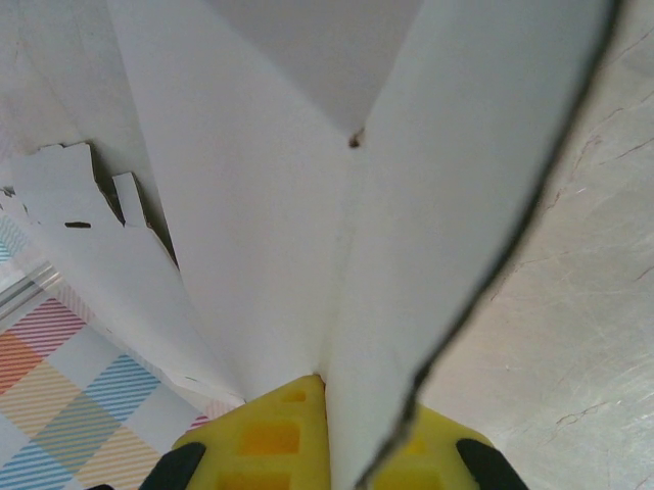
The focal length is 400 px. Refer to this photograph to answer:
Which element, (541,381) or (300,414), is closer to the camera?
(300,414)

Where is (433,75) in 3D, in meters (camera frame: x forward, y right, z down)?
(0.117, 0.033, -0.050)

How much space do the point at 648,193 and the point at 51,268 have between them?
0.63 meters

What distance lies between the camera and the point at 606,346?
145mm

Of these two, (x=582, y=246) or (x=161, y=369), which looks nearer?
(x=582, y=246)

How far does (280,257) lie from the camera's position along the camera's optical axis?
8.18 inches

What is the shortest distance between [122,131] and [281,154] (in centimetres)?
11.7

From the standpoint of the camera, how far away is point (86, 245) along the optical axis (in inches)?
12.69

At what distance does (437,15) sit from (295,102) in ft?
0.19

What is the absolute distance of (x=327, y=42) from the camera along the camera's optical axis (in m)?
0.13

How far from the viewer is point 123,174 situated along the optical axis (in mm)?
255

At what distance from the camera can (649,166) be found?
10.3 cm

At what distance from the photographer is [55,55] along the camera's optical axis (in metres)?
0.21

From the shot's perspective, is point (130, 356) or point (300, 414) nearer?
point (300, 414)

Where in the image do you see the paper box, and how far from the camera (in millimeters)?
(307, 204), 175 millimeters

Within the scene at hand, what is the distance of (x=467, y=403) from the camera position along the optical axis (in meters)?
0.22

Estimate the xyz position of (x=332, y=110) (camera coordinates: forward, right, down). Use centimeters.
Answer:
(14.3, 0.4, -4.8)

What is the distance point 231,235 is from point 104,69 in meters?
0.10
